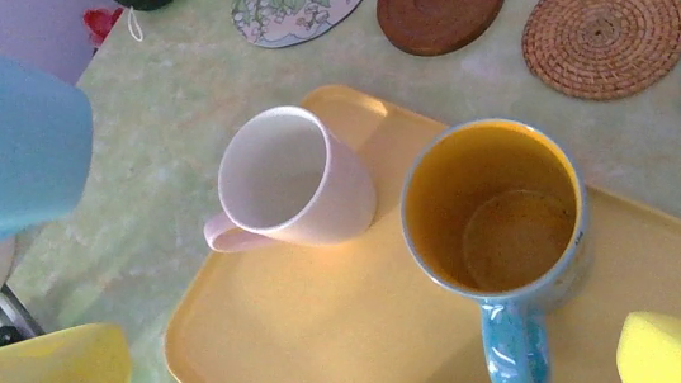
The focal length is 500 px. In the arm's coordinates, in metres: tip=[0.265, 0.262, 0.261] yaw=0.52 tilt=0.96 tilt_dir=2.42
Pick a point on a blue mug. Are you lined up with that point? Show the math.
Blue mug: pixel (493, 207)
Going straight down, the gripper lands at: (515, 364)
Offset right in the image ~ -0.015 m
Offset up in the image ~ 0.100 m
Image right, in the arm's axes = (cos(yaw), sin(yaw)) = (cos(0.52), sin(0.52)) = (0.868, 0.497)
Image up, in the arm's axes = (-sin(yaw), cos(yaw)) = (-0.497, 0.868)
Move = offset right * image right + offset up * image up = -0.015 * (0.868, 0.497) + 0.100 * (-0.497, 0.868) = (-0.063, 0.079) m
Goal = tip + move = (0.265, 0.262) + (-0.063, 0.079) = (0.202, 0.341) m
Distance to move = sqrt((-0.063)**2 + 0.079**2) = 0.101 m
Lined up (within 0.02 m)? 0.101 >= 0.02, so no
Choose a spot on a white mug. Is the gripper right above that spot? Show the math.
White mug: pixel (293, 185)
Going straight down, the gripper lands at: (515, 364)
Offset right in the image ~ -0.153 m
Offset up in the image ~ 0.129 m
Image right, in the arm's axes = (cos(yaw), sin(yaw)) = (cos(0.52), sin(0.52)) = (0.868, 0.497)
Image up, in the arm's axes = (-sin(yaw), cos(yaw)) = (-0.497, 0.868)
Move = offset right * image right + offset up * image up = -0.153 * (0.868, 0.497) + 0.129 * (-0.497, 0.868) = (-0.197, 0.036) m
Goal = tip + move = (0.265, 0.262) + (-0.197, 0.036) = (0.068, 0.298) m
Distance to move = sqrt((-0.197)**2 + 0.036**2) = 0.200 m
Lined up (within 0.02 m)? 0.200 >= 0.02, so no
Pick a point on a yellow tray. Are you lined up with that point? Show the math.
Yellow tray: pixel (288, 331)
Going straight down, the gripper lands at: (515, 364)
Offset right in the image ~ -0.180 m
Offset up in the image ~ 0.032 m
Image right, in the arm's axes = (cos(yaw), sin(yaw)) = (cos(0.52), sin(0.52)) = (0.868, 0.497)
Image up, in the arm's axes = (-sin(yaw), cos(yaw)) = (-0.497, 0.868)
Move = offset right * image right + offset up * image up = -0.180 * (0.868, 0.497) + 0.032 * (-0.497, 0.868) = (-0.172, -0.062) m
Goal = tip + move = (0.265, 0.262) + (-0.172, -0.062) = (0.093, 0.200) m
Distance to move = sqrt((-0.172)**2 + (-0.062)**2) = 0.183 m
Lined up (within 0.02 m)? 0.183 >= 0.02, so no
